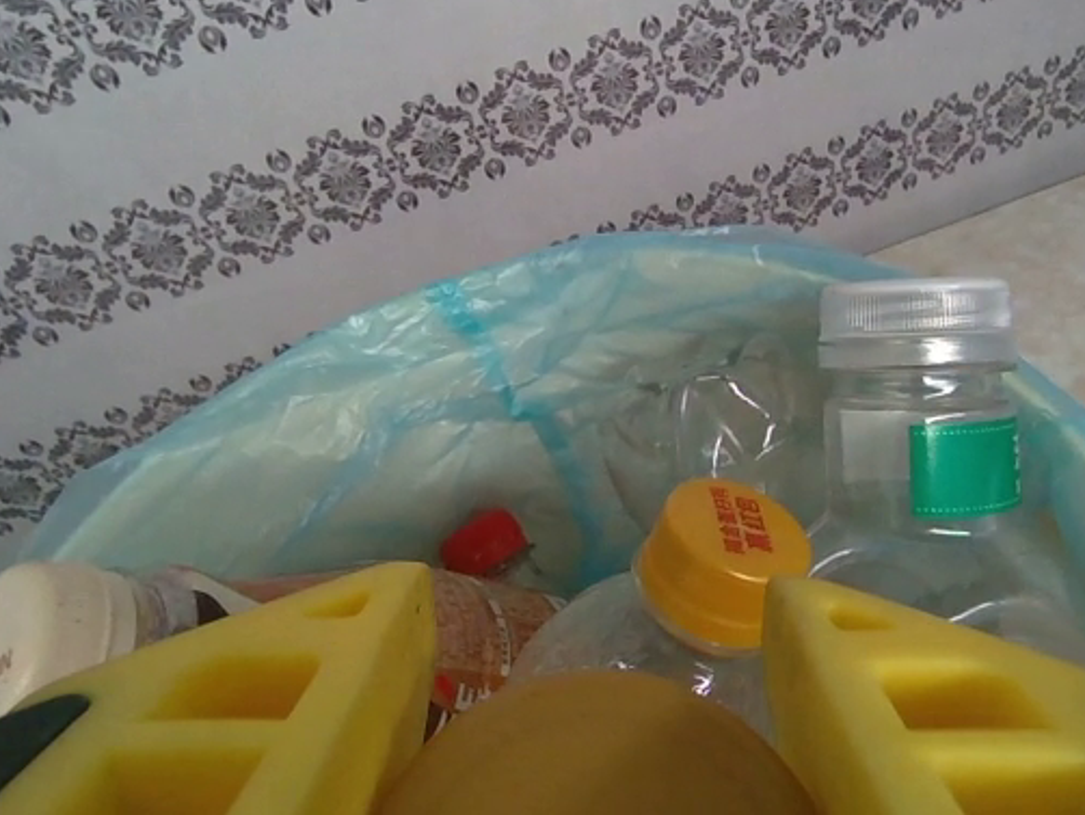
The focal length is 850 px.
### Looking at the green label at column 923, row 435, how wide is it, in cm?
2.3 centimetres

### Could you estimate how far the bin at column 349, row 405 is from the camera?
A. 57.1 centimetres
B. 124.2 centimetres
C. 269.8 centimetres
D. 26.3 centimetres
D

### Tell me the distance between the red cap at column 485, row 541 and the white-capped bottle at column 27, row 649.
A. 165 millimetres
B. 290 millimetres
A

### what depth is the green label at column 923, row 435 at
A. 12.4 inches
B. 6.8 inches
B

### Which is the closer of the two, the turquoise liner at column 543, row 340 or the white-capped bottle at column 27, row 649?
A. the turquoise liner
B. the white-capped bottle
B

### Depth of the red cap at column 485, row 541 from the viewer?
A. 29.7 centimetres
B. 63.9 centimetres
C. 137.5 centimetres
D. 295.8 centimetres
A

